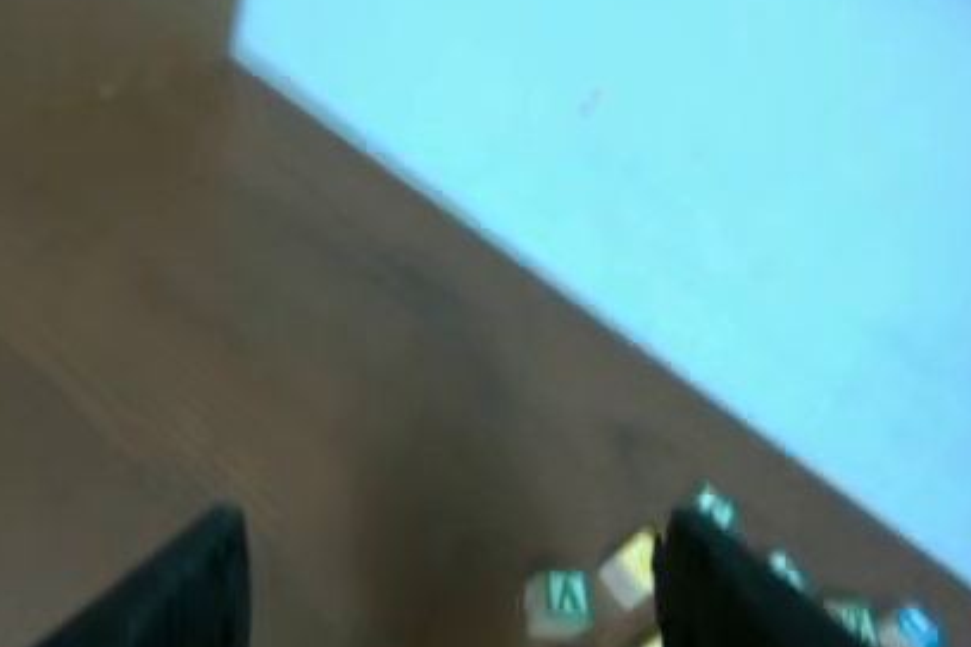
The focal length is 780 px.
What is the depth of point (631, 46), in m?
0.553
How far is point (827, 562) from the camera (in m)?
0.583
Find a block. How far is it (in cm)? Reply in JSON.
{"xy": [555, 598], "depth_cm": 46.5}
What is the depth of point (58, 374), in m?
0.489
